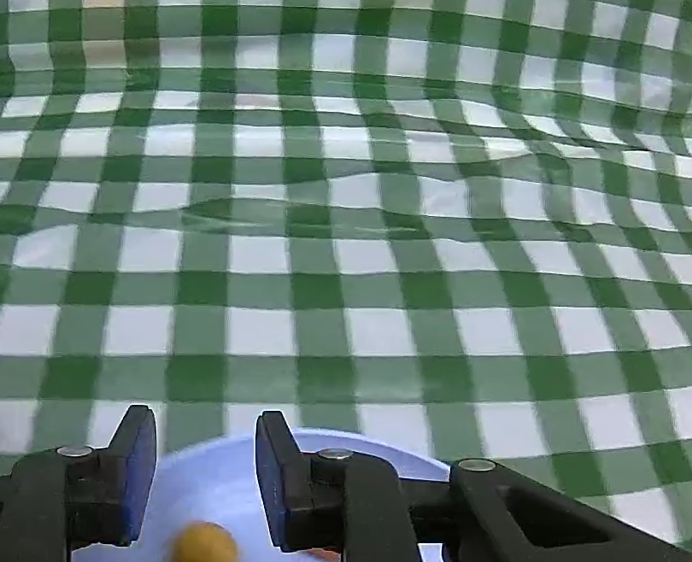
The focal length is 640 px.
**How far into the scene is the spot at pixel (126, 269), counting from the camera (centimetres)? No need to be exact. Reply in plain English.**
The depth of the spot at pixel (126, 269) is 34 cm.

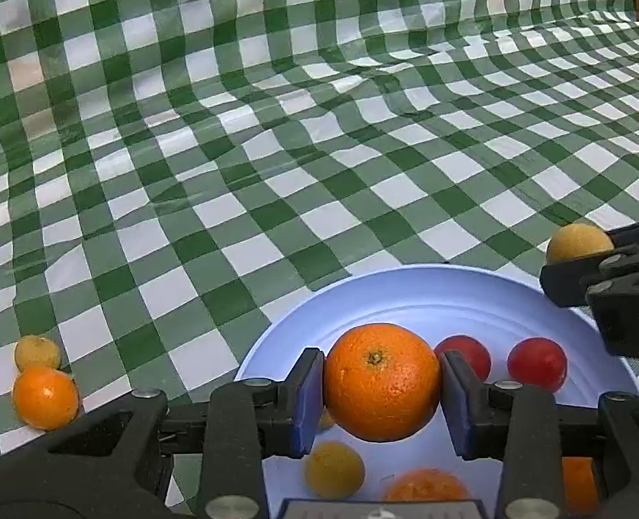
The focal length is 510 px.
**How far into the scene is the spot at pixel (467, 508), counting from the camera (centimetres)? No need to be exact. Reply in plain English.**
The depth of the spot at pixel (467, 508) is 6 cm.

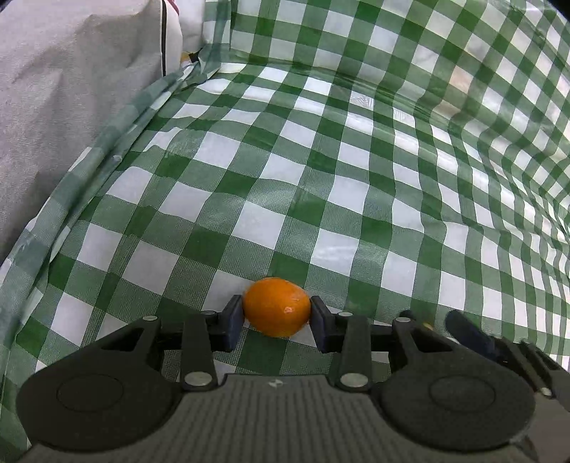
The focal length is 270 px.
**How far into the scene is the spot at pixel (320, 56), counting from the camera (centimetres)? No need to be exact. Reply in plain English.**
The depth of the spot at pixel (320, 56) is 29 cm.

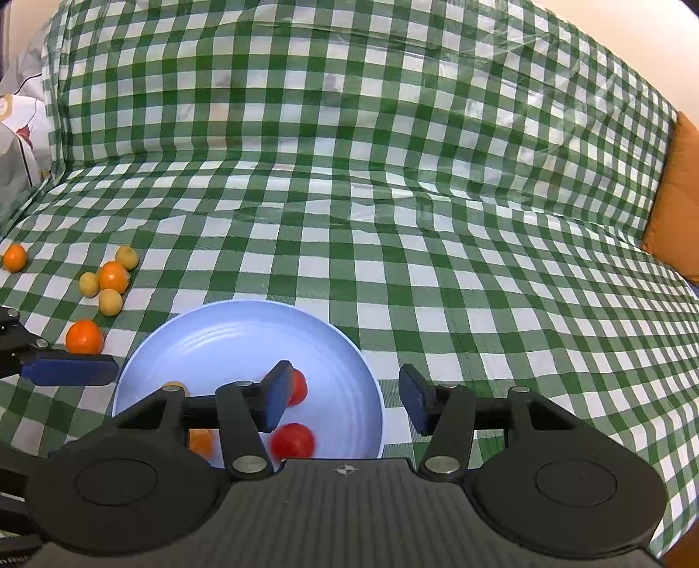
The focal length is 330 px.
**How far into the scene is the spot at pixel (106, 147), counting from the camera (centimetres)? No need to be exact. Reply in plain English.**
The depth of the spot at pixel (106, 147) is 45 cm.

